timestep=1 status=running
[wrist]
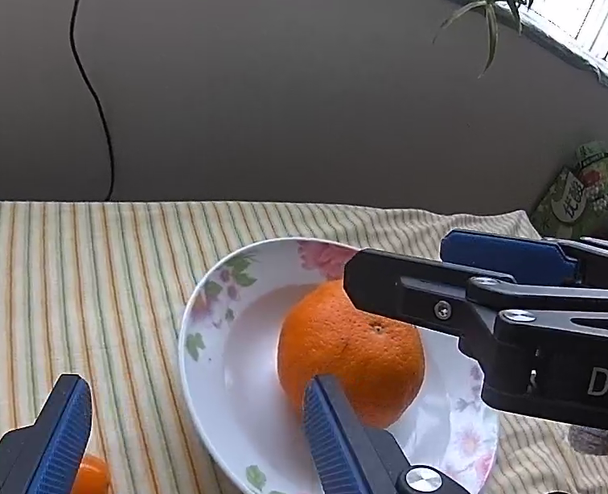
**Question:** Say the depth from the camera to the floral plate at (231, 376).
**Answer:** 9.0 in

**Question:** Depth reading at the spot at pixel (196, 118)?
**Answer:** 18.9 in

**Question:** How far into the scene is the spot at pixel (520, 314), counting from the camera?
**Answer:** 3.7 in

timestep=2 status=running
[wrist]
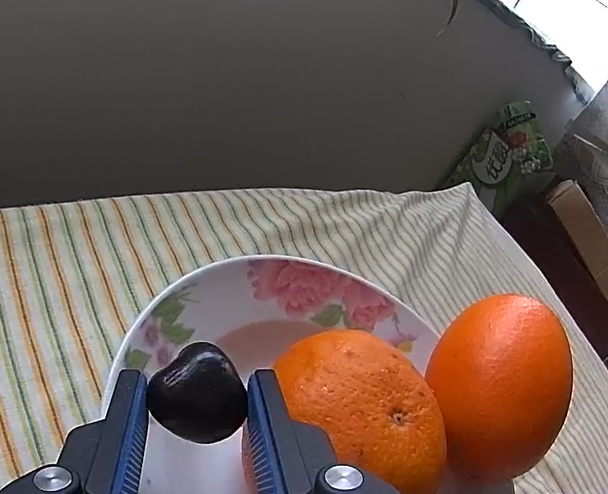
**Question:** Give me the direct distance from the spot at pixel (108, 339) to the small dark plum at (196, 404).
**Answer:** 3.4 in

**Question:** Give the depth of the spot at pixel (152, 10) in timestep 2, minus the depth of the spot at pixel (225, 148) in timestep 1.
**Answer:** -7.3 in

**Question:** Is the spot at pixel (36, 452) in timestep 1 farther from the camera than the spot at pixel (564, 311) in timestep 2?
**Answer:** No

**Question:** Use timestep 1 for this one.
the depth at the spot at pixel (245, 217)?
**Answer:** 13.4 in

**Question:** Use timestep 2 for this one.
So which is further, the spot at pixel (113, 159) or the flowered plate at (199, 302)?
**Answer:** The spot at pixel (113, 159)

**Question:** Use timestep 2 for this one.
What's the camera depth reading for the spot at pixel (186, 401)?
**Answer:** 4.4 in

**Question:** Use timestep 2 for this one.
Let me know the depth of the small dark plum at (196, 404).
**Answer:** 4.4 in

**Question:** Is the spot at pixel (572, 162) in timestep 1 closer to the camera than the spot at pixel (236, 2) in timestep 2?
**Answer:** No

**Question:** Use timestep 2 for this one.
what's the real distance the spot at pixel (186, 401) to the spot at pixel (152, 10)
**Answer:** 12.9 in

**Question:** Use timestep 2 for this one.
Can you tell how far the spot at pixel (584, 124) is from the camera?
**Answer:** 41.1 in

